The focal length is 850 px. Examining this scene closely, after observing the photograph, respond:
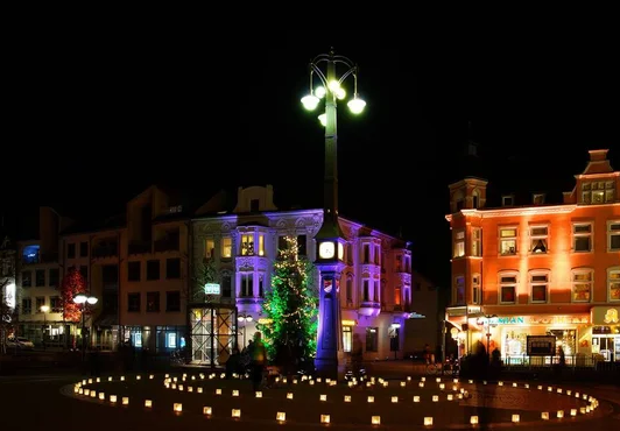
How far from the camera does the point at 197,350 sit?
46712 mm

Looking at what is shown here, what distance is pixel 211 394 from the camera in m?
23.6

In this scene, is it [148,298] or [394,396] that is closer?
[394,396]

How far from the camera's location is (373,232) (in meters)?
65.5

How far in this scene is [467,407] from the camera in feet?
68.3

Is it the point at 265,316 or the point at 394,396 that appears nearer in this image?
the point at 394,396

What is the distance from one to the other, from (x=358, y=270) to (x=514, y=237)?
626 inches

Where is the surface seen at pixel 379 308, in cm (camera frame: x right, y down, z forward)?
(526, 703, 6431)

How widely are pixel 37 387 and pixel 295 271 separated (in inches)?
888

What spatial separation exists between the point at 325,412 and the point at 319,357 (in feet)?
30.7

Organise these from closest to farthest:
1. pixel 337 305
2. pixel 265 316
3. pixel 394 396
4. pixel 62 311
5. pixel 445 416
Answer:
pixel 445 416, pixel 394 396, pixel 337 305, pixel 265 316, pixel 62 311

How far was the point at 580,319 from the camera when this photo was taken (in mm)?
47978

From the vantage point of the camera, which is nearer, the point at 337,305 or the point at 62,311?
the point at 337,305

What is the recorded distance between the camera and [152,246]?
67261mm

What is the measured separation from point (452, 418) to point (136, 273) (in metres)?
53.0

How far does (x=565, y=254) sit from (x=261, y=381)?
28.5m

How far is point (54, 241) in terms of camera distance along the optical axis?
76.1 metres

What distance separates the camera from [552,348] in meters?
44.7

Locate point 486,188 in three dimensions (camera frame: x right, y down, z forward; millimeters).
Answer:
(10695, -1658, 51327)

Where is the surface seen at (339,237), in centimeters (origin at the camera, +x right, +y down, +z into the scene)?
(100, 73, 2857)

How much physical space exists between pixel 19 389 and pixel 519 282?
31923 millimetres

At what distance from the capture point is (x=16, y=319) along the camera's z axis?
76775mm

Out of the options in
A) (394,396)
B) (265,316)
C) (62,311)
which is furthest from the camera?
(62,311)
